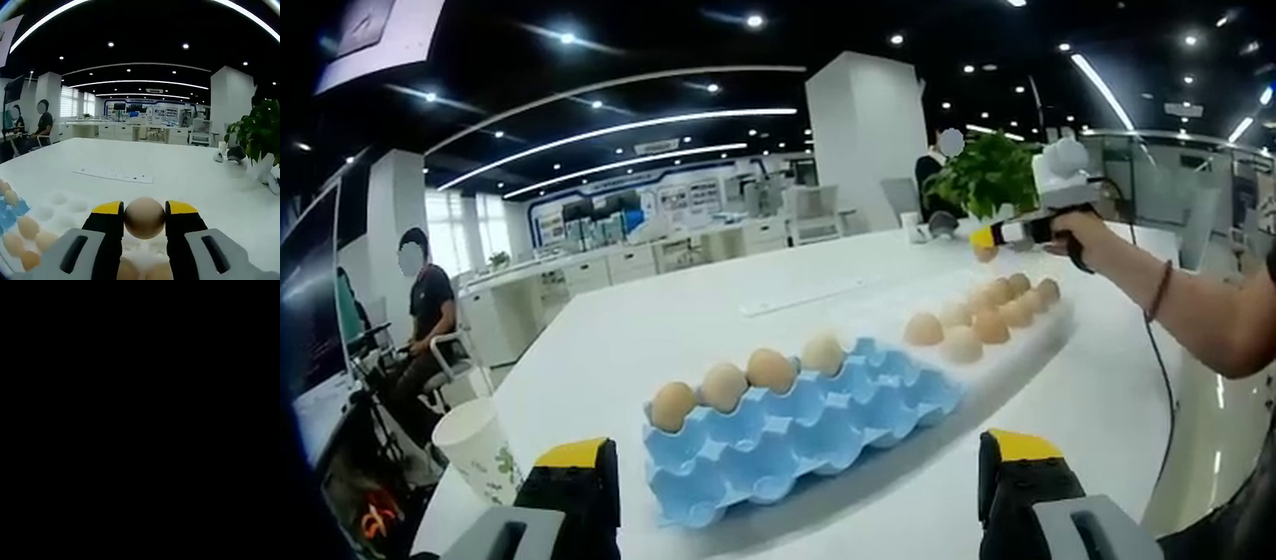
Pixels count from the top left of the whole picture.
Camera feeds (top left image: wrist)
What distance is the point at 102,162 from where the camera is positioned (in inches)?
20.15

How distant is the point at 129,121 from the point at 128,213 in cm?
281.2

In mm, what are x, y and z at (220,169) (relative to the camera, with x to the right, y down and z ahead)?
(362, 131, 461)

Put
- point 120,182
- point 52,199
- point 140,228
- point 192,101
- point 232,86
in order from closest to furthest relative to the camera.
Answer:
point 140,228
point 52,199
point 120,182
point 232,86
point 192,101

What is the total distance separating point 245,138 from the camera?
1.218 feet

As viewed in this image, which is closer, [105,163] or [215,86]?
[105,163]

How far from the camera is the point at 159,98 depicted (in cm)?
524.1

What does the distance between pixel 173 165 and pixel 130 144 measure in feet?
1.400

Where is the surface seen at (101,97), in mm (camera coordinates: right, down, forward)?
(-1874, -2045, 5499)

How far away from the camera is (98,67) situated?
3.748 metres

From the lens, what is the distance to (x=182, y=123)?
3.171 m

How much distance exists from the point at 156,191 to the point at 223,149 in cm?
62.8

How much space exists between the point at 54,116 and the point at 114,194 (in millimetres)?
4692

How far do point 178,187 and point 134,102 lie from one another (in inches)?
207.20

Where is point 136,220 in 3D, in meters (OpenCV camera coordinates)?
(-0.004, 0.068, 0.089)

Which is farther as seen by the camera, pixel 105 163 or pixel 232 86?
pixel 232 86

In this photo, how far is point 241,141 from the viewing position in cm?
40.7

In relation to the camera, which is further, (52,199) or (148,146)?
(148,146)

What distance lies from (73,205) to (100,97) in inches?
236.49

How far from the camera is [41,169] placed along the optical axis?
36.7 cm

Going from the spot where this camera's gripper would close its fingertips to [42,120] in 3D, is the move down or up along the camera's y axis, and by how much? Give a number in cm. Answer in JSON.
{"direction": "up", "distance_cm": 43.1}

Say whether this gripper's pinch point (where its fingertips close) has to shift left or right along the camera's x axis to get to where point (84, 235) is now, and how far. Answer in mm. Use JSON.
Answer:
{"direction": "left", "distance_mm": 47}

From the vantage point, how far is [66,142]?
2.735ft

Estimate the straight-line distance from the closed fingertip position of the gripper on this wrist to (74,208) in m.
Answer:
0.167

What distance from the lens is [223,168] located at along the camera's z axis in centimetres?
47.2

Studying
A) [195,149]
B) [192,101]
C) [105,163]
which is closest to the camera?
[105,163]

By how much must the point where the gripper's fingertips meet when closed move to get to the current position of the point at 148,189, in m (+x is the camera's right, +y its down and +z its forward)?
(0.008, 0.080, 0.207)
